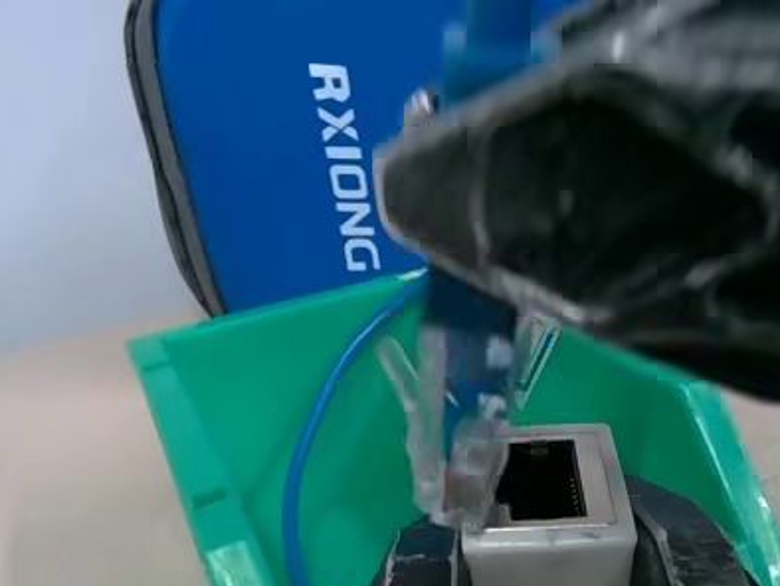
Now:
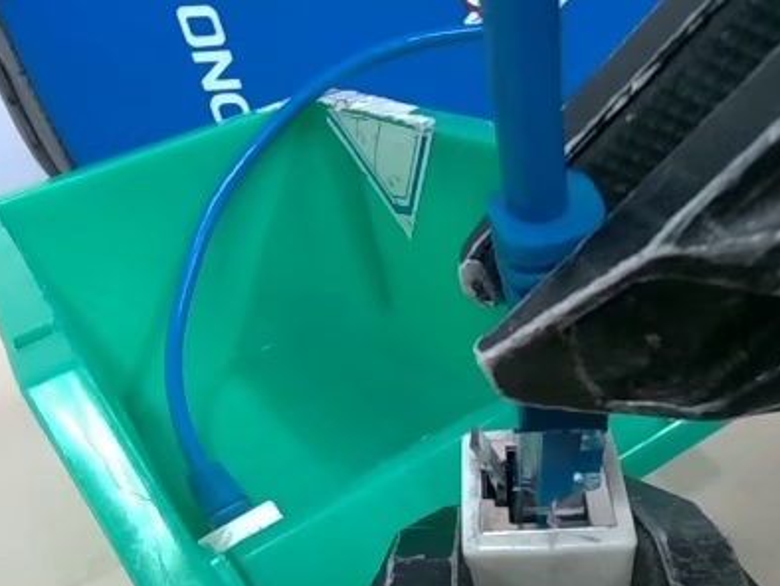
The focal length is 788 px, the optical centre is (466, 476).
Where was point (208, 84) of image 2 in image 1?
[346, 229]
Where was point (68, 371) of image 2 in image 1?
[235, 530]
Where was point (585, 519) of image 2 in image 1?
on the gripper
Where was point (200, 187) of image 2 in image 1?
[337, 338]
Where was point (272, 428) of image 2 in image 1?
[371, 562]
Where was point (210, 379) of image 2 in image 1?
[318, 506]
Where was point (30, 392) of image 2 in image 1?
[202, 547]
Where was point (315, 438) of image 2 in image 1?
hidden
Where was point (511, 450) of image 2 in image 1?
on the gripper
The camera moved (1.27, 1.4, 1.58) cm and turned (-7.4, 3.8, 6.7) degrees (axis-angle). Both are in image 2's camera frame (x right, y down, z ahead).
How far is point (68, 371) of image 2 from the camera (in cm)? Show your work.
Same point in image 1: (235, 530)
Lens distortion: small
With the camera's turn undone = (235, 530) rotated by (7.4, -3.8, -6.7) degrees = (180, 459)
Parallax in x = 180 − 68 = 112 px
Pixels from centre = 180 − 466 = -286 px
Depth = (focal length × move right − pixels from centre × move ahead) / parallax = (788 × 1.27 − (-286) × 1.58) / 112 = (1000.76 − (-451.88)) / 112 = 1452.64 / 112 = 13.0 cm
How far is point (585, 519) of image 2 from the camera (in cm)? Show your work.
Same point in image 1: it moves with the camera, so can't triangulate
Depth by eye ≈ 7.8 cm
